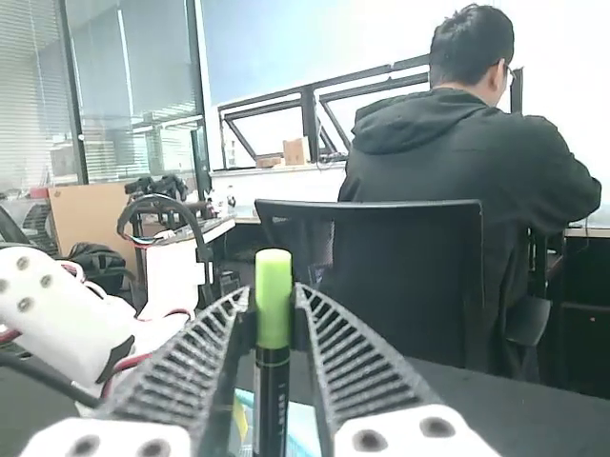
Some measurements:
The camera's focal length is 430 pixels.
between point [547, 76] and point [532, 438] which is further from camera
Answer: Point [547, 76].
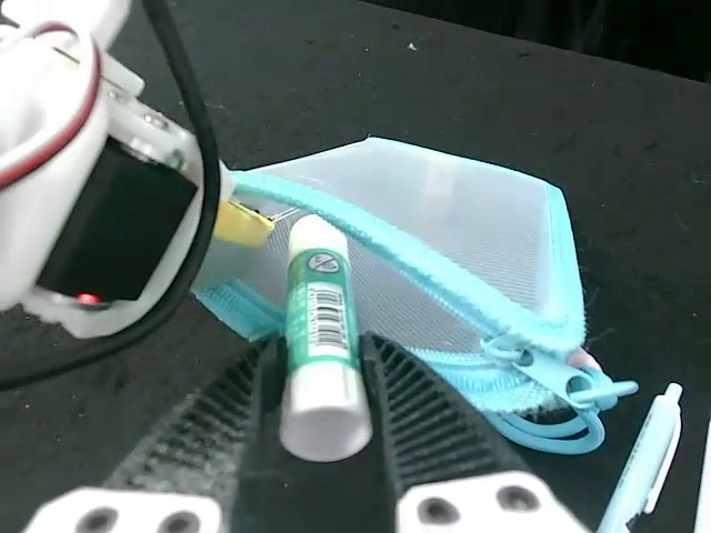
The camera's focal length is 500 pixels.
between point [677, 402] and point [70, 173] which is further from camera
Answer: Point [677, 402].
